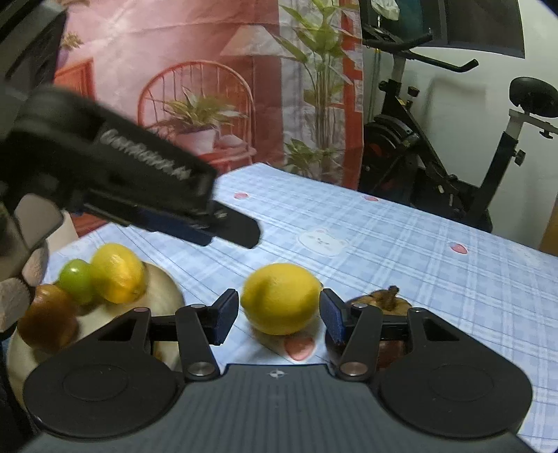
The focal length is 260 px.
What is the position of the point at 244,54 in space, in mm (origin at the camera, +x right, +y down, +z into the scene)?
(-111, -596, 731)

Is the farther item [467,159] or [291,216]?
[467,159]

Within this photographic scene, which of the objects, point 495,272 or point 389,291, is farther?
point 495,272

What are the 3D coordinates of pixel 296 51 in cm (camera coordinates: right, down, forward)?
(6.9, -65.3, 79.0)

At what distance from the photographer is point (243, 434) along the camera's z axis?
3.7 centimetres

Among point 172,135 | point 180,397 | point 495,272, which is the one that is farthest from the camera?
point 172,135

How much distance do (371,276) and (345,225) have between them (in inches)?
4.12

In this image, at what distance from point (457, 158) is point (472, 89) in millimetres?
353

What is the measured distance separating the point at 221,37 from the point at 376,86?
932 millimetres

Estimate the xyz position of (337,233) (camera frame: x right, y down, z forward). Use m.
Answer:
(0.076, 0.005, 0.324)

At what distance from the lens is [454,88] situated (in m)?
0.870

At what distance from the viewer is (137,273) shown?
0.205m

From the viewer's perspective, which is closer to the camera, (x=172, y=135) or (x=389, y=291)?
(x=389, y=291)

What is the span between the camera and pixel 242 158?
91.9cm

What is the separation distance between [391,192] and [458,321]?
1.038m

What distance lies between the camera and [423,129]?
112.5 centimetres

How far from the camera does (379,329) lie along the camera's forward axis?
0.077m

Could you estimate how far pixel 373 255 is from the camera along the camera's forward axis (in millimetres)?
280

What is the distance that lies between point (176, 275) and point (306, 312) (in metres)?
0.154

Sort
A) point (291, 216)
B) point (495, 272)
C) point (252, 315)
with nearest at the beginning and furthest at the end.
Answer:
point (252, 315) → point (495, 272) → point (291, 216)

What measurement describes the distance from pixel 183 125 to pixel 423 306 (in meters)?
0.830

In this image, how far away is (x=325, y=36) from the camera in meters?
0.793

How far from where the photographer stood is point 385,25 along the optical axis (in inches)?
43.55
